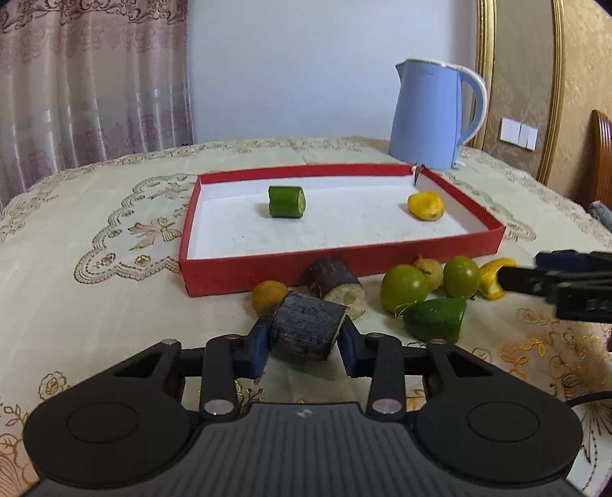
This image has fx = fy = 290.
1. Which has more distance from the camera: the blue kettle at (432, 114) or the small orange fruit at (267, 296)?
The blue kettle
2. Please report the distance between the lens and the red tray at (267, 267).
Approximately 19.8 cm
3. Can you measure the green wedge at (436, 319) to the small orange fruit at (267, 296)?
Approximately 10.7 cm
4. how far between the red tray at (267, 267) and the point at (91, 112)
Approximately 97.2 cm
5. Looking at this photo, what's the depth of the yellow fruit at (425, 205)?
Approximately 31.2 cm
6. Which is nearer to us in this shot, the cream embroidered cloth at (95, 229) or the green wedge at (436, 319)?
The green wedge
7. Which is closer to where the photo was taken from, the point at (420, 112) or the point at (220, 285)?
The point at (220, 285)
